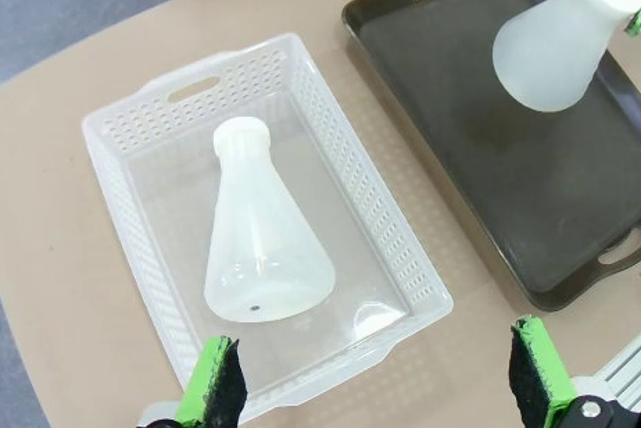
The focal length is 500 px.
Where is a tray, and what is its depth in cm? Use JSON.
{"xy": [149, 142], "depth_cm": 46.4}
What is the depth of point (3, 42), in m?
1.462
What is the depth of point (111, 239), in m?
0.441
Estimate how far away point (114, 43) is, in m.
0.510
